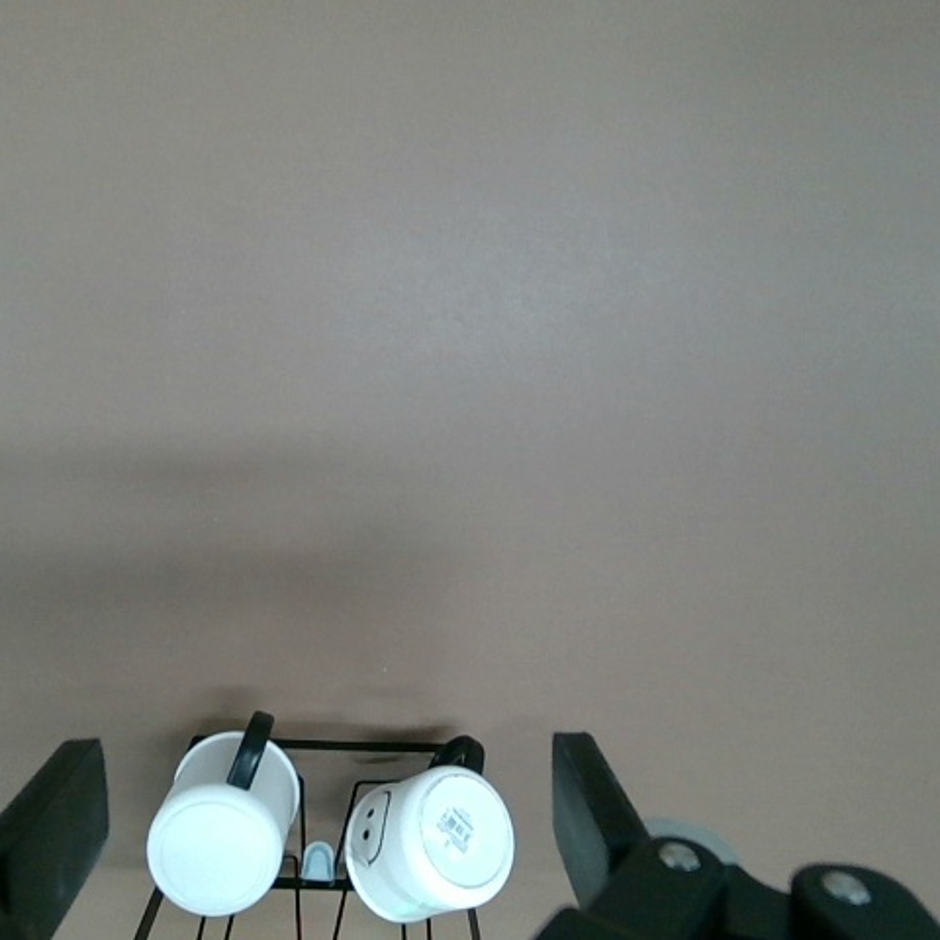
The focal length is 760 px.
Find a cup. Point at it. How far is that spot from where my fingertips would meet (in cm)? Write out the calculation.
Where the fingertips would meet: at (331, 748), depth ≈ 16.4 cm
Cup: at (216, 837), depth ≈ 48.8 cm
Forward = object depth - fingertip depth = 48.8 - 16.4 = 32.4 cm
Right of the fingertips ≈ -9.6 cm
Down from the fingertips ≈ 17.6 cm
Distance = sqrt(forward^2 + right^2 + down^2) = sqrt(32.4^2 + (-9.6)^2 + 17.6^2) = 38.1 cm
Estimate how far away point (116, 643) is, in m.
0.624
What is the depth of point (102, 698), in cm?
63.1
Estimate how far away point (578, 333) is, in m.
0.587
